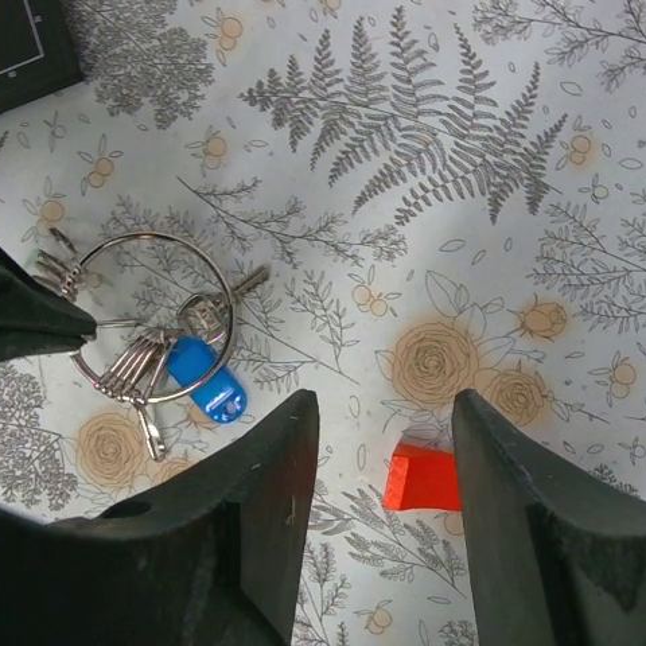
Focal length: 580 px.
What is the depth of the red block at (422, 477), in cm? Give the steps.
Real size ≈ 2.7 cm
Endpoints: (422, 507), (423, 448)
Apparent size = √((423 − 422)² + (507 − 448)²) = 59 px
Distance = focal length × real size / apparent size = 580 × 2.7 / 59 = 26.5 cm
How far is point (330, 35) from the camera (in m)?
0.285
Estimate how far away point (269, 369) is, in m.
0.290
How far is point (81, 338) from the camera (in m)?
0.253
